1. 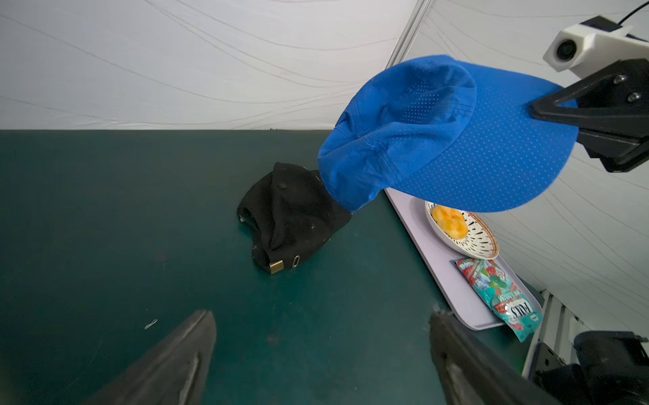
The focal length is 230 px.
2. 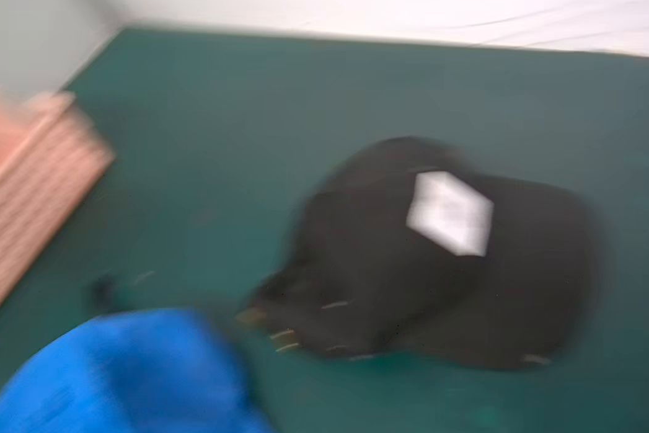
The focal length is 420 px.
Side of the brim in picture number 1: right.
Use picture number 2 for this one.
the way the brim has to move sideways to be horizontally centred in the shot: left.
